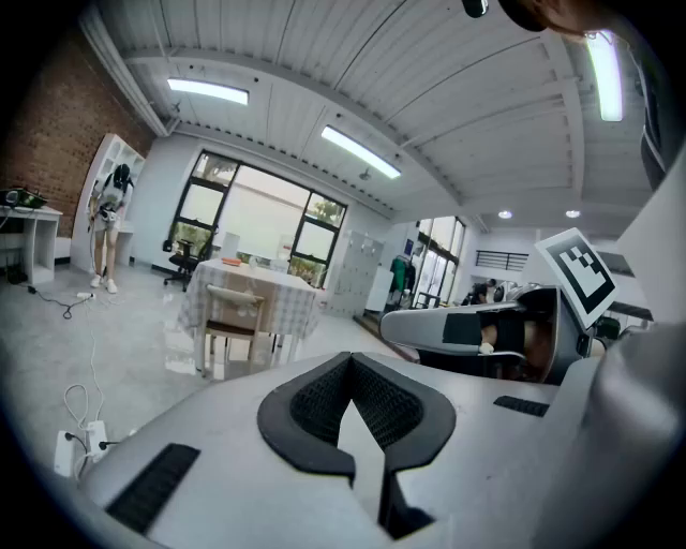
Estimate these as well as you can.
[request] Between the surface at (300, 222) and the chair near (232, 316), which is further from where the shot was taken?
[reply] surface at (300, 222)
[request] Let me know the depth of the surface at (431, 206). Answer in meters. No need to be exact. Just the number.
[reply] 3.1
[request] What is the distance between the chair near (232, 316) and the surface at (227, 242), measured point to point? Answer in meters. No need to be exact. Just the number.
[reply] 0.7
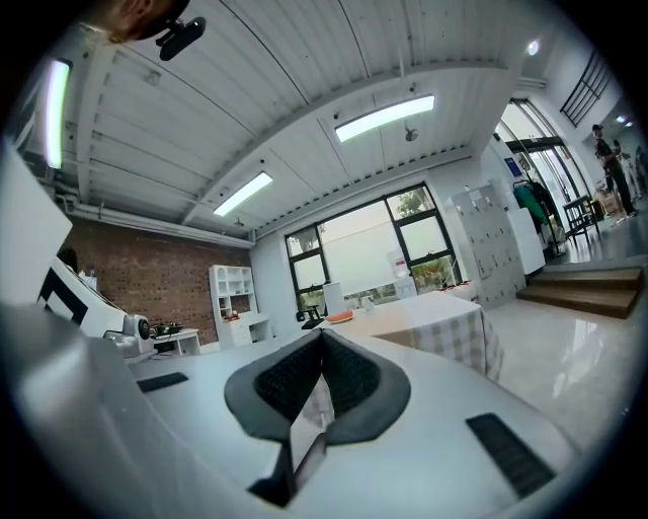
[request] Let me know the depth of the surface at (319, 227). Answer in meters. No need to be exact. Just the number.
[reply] 3.7
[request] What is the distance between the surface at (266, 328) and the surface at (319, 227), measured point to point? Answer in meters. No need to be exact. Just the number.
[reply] 2.7
